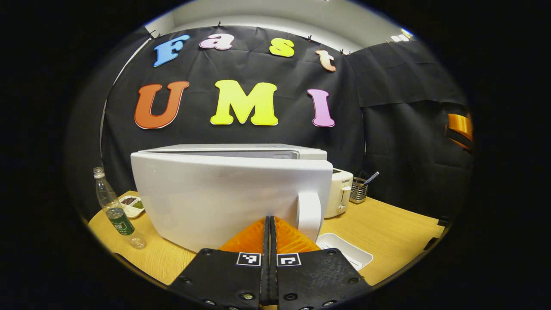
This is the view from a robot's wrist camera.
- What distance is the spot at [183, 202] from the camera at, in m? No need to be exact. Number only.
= 0.13
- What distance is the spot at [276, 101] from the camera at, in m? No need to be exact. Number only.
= 0.69
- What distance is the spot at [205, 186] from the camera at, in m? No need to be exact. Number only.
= 0.13
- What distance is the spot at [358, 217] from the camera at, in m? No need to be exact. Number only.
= 0.34
